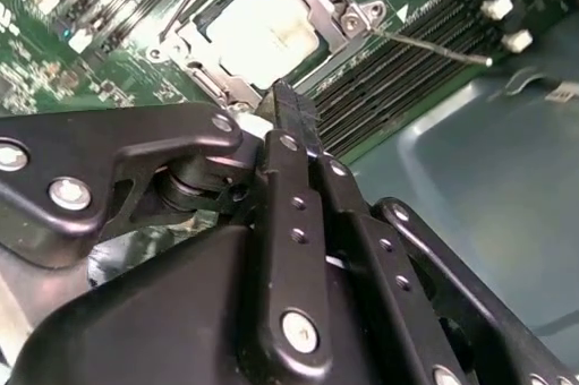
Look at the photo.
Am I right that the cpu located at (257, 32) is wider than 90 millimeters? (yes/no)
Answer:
No.
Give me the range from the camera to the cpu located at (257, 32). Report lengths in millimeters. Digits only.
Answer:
210
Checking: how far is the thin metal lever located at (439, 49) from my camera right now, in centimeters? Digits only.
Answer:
21.7
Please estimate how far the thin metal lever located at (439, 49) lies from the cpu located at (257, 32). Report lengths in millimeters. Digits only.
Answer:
88
